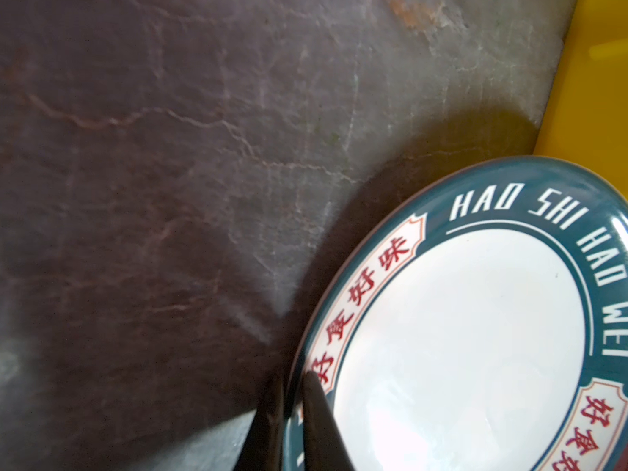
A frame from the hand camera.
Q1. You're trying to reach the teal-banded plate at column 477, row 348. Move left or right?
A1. Right.

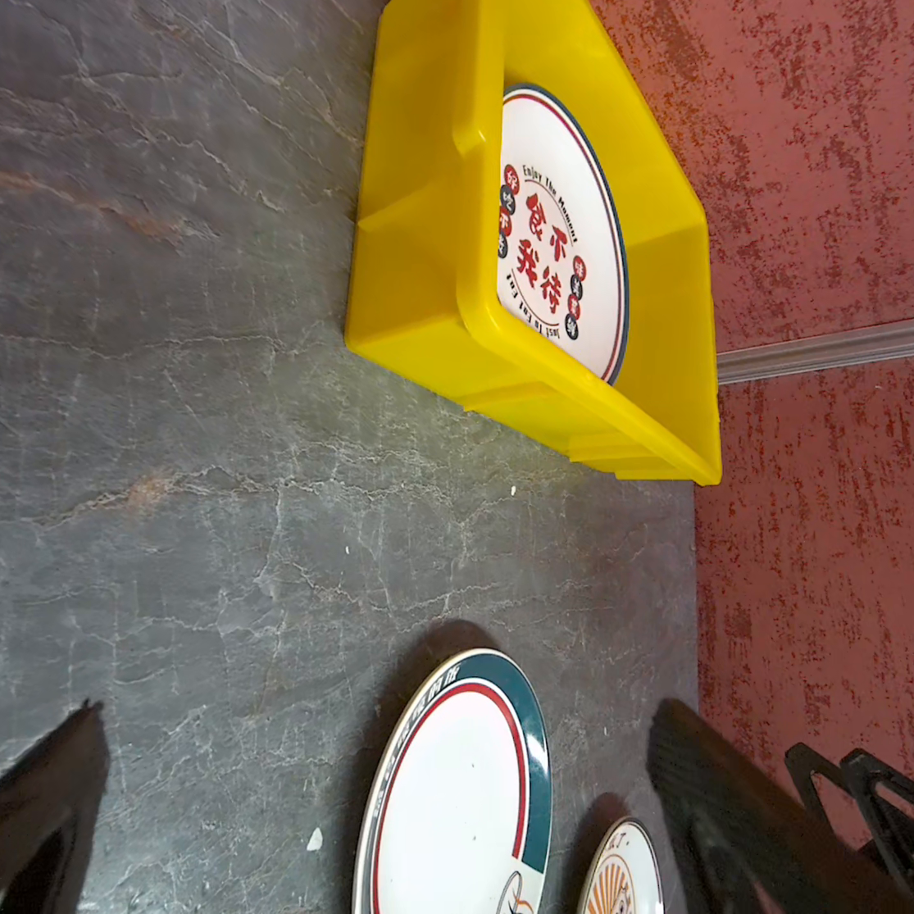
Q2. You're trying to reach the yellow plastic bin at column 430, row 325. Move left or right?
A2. Right.

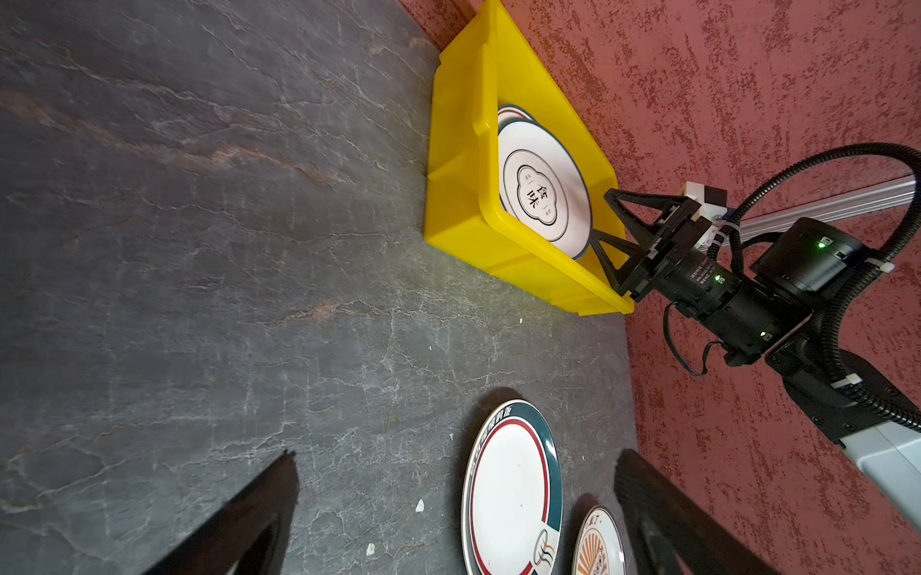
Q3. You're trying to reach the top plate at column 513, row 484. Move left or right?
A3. Right.

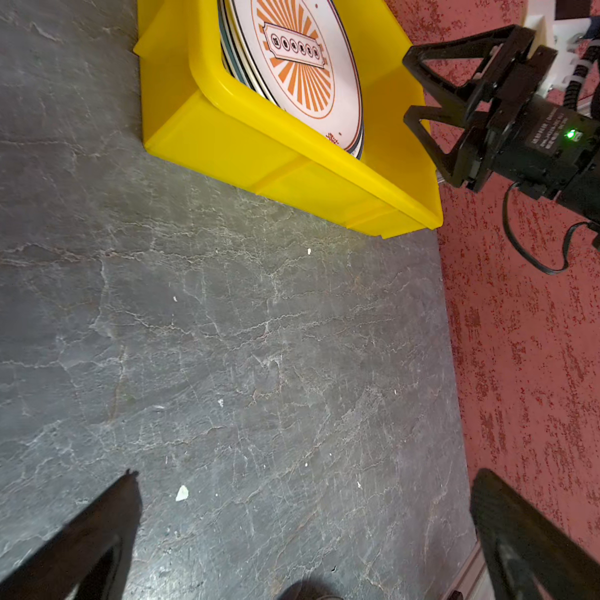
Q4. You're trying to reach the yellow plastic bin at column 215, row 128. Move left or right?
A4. Left.

